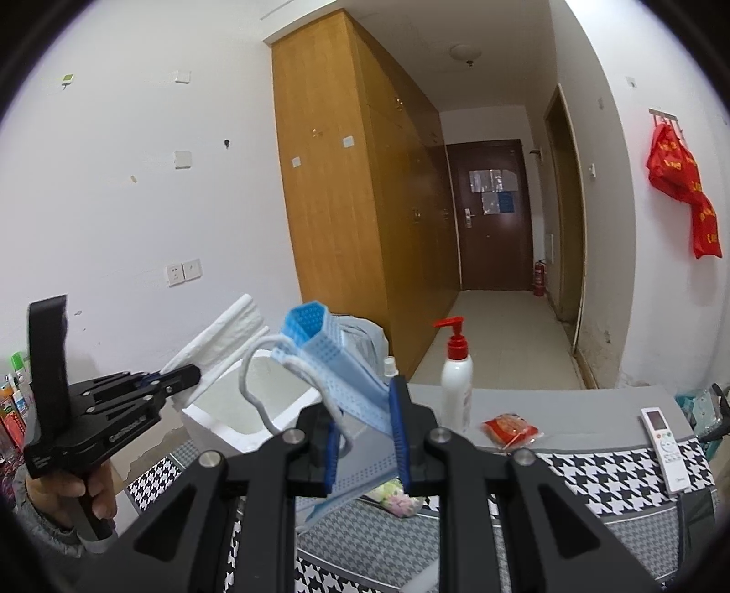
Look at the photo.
Operator: How far would I have to move to get from point [283, 455] to point [411, 432] in a straight line? Answer in mm. Answer in a sentence.
Robot: My estimate is 40 mm.
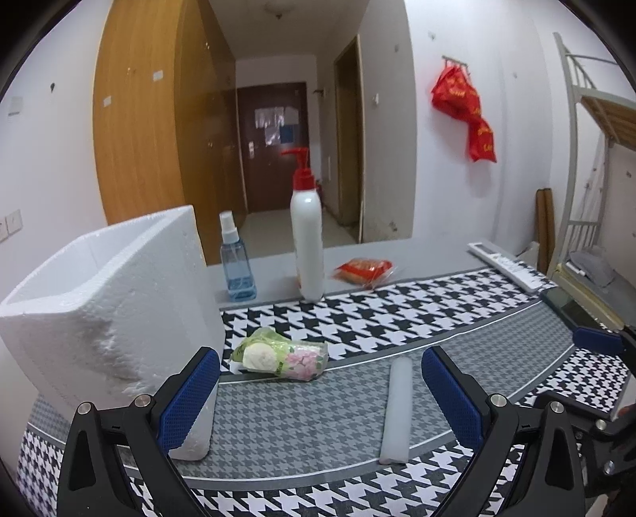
Operator: How far would I have to move to get from point [295, 102] to point [475, 176] in a straight line? Answer in mm. Answer in a sentence.
Robot: My estimate is 2957 mm.
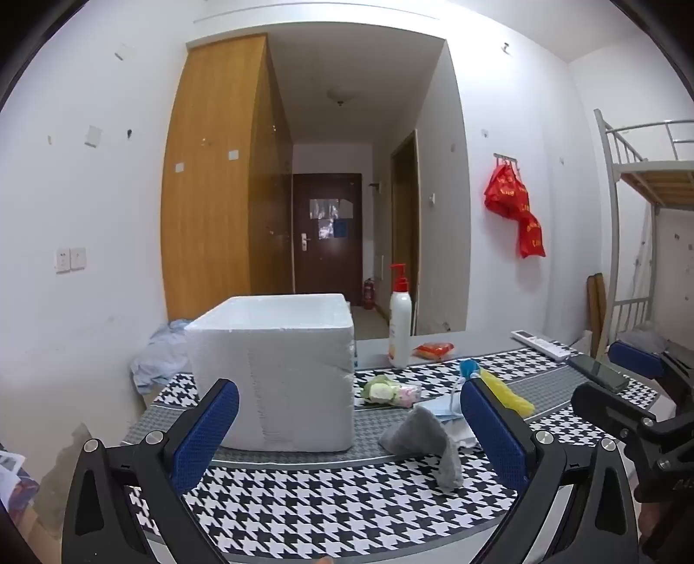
Operator: How far would I have to move to get from point [408, 133] to point [533, 368] in a straight line? Answer in mm. Answer in a sentence.
Robot: My estimate is 2492 mm.
